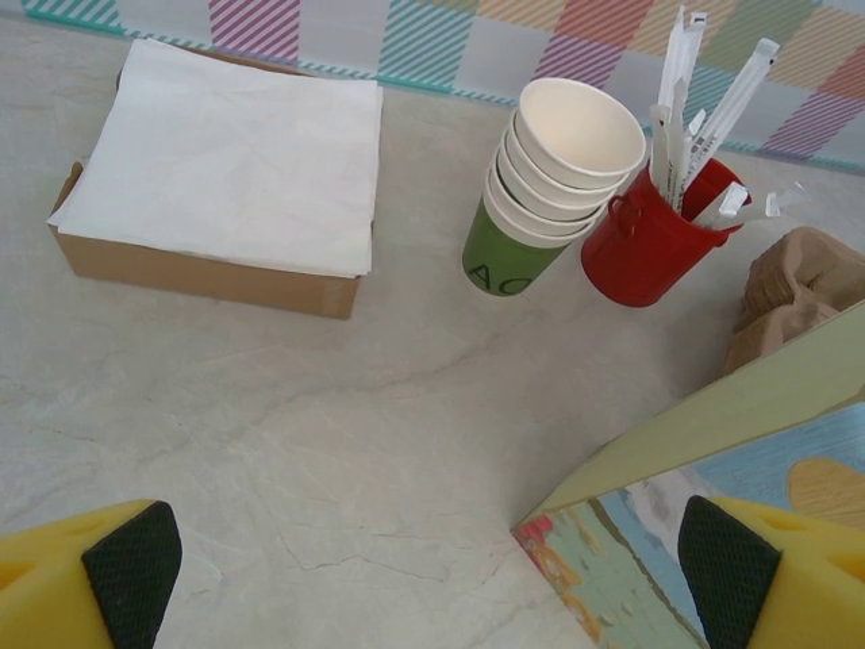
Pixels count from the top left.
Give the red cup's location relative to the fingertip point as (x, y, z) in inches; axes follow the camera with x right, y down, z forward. 7.2, -4.0, 13.7
